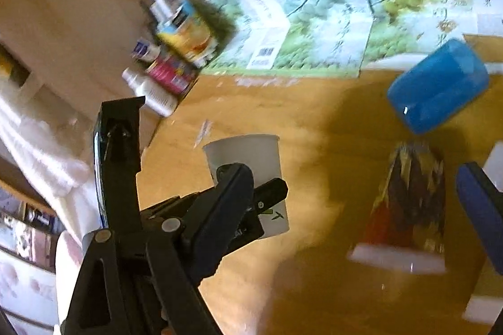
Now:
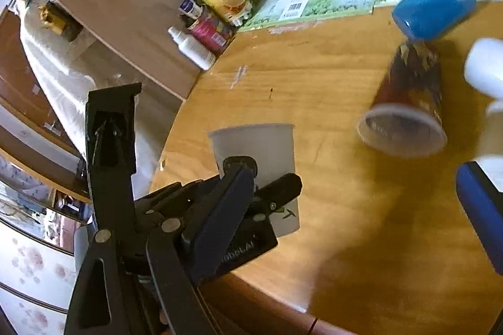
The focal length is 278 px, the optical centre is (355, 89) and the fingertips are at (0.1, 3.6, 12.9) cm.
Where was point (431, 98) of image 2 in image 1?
[436, 231]
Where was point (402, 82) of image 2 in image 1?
[404, 213]
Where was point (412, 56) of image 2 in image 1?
[415, 174]
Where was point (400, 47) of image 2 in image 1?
[399, 153]
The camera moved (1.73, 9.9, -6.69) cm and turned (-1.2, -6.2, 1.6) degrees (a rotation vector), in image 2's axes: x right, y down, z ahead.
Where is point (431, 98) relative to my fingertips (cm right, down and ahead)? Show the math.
Same point in image 1: (436, 231)
Lens distortion: too large to triangulate
Depth by eye ≈ 25.4 cm
Right of the camera = (x - centre x) * depth / focal length = (431 - 355) * 25.4 / 278 = 6.9 cm
Down from the camera = (y - centre y) * depth / focal length = (98 - 89) * 25.4 / 278 = 0.8 cm
From the fingertips = (right, down, depth) - fingertips = (6.9, 0.8, 25.4) - (0.1, 3.6, 12.9) = (6.8, -2.8, 12.5) cm
Between the fingers? no
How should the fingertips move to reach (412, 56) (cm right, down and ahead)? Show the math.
Same point in image 1: (415, 174)
Lens distortion: small
Corrected for the turn = (415, 174) rotated by (1.2, 6.2, -1.6) degrees = (449, 168)
Disparity in y = 168 - 56 = 112 px
Pixels from centre = 168 - 89 = 79 px
Depth = (focal length * move down - pixels from centre * move ahead) / disparity = (278 * 9.9 - 79 * (-6.69)) / 112 = (2752.2 - (-528.51)) / 112 = 3280.71 / 112 = 29.3 cm
Right of the camera = (x - centre x) * depth / focal length = (412 - 355) * 29.3 / 278 = 6.0 cm
Down from the camera = (y - centre y) * depth / focal length = (56 - 89) * 29.3 / 278 = -3.5 cm
From the fingertips = (right, down, depth) - fingertips = (6.0, -3.5, 29.3) - (0.1, 3.6, 12.9) = (5.9, -7.1, 16.4) cm
Between the fingers? no
